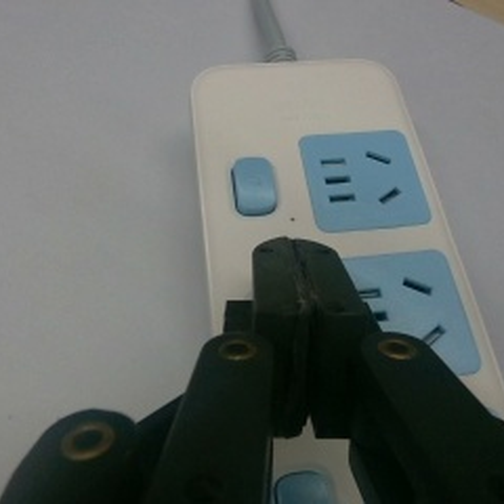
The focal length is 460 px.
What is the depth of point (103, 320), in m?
0.142
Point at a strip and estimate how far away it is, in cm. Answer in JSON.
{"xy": [332, 103], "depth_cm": 14.8}
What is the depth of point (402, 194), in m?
0.134
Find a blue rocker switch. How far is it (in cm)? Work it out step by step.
Pixel: (250, 185)
Opposite edges: (234, 186), (276, 186)
Size in the image = 276 − 234 = 42 px
Physical size ≈ 1.2 cm
Depth = focal length × physical size ÷ size in the image = 460 × 1.2 ÷ 42 = 13.1 cm
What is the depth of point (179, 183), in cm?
16.7
